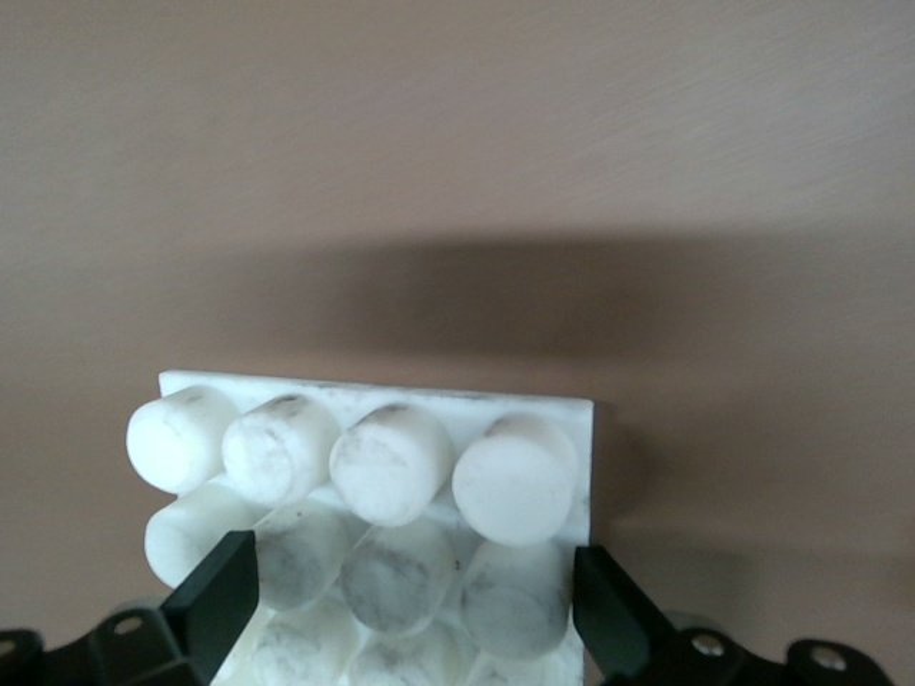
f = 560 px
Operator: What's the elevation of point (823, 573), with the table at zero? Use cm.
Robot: 0 centimeters
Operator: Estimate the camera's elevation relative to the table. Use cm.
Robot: 13 centimeters
